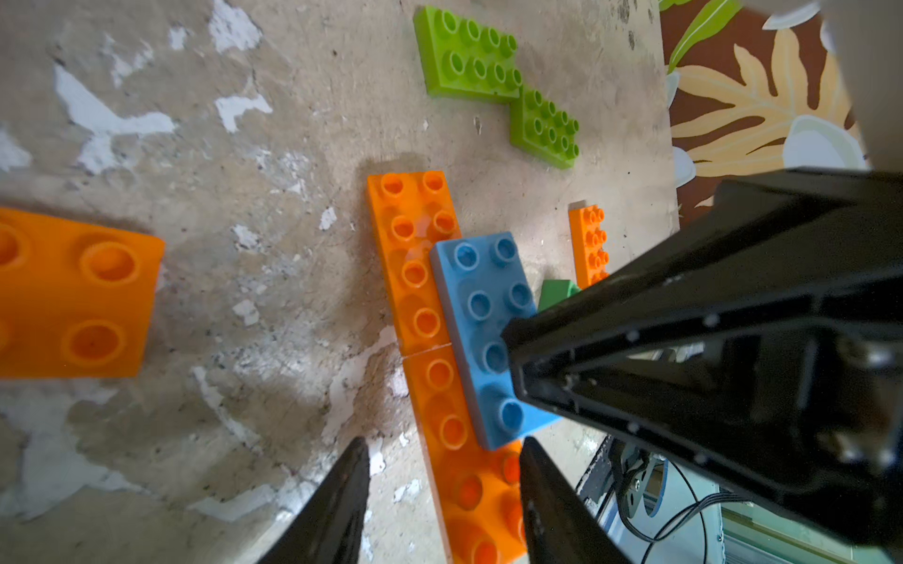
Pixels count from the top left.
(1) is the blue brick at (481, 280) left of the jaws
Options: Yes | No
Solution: No
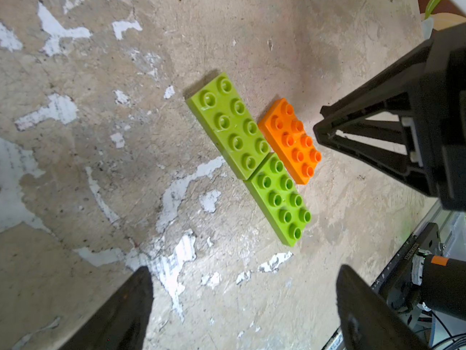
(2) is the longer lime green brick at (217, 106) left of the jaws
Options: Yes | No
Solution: Yes
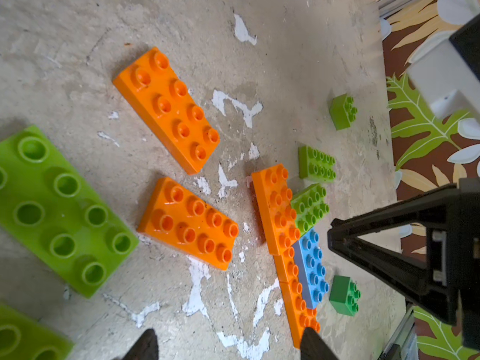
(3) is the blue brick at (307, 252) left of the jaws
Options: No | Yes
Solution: No
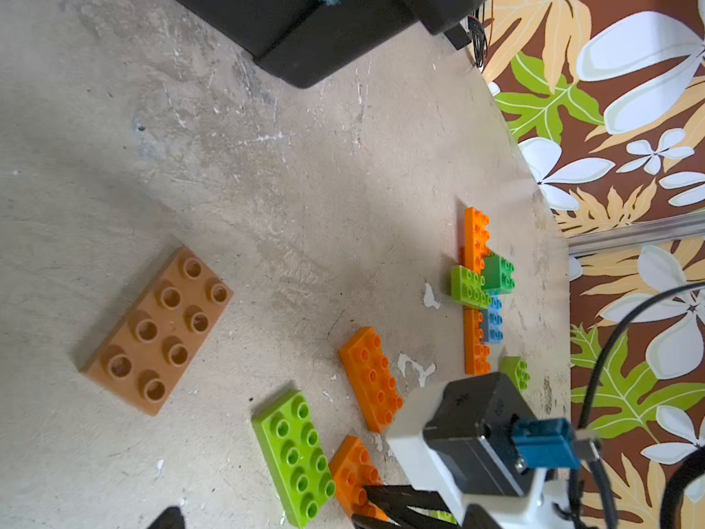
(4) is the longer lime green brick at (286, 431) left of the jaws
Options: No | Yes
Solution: Yes
